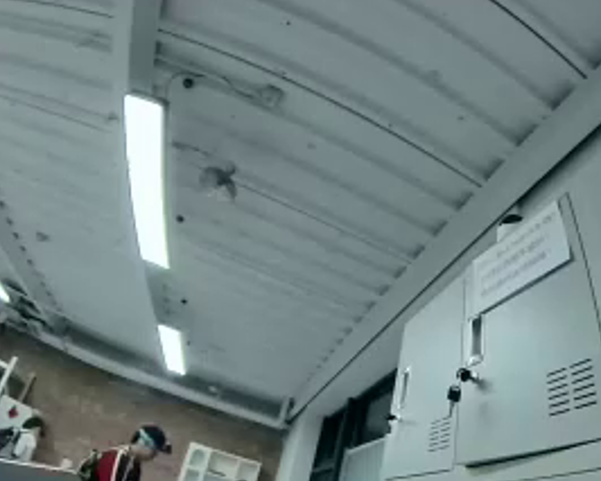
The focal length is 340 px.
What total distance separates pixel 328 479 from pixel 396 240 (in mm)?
2557

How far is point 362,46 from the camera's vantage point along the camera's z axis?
1478mm

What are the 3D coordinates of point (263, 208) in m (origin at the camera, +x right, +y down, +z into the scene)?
(-0.235, -0.200, 2.298)

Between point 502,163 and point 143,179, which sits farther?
point 143,179

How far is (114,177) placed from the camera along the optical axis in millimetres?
2341

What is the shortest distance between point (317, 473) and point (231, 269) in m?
2.430

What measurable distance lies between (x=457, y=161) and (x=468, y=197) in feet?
0.732

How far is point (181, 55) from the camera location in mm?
1788

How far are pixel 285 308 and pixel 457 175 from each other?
1845 mm

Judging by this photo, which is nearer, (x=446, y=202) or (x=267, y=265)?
(x=446, y=202)

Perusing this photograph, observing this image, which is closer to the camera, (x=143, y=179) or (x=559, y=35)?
(x=559, y=35)

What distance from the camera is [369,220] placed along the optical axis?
2071mm

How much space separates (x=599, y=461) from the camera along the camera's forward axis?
0.198 meters

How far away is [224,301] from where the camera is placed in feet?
10.449

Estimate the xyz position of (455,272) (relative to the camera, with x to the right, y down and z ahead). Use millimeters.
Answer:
(842, 150, 1766)

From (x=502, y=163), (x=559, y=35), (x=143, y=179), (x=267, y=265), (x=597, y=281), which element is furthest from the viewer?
(x=267, y=265)

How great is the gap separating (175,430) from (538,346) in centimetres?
502.2

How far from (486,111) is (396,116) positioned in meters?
0.420

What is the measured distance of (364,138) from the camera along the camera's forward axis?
1.752 meters

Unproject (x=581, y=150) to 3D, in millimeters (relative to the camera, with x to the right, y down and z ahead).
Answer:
(1116, -461, 1146)

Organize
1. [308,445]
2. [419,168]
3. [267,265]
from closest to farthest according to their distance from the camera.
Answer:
[419,168] < [267,265] < [308,445]

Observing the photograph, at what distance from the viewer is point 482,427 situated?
0.388m

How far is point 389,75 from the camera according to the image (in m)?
1.515
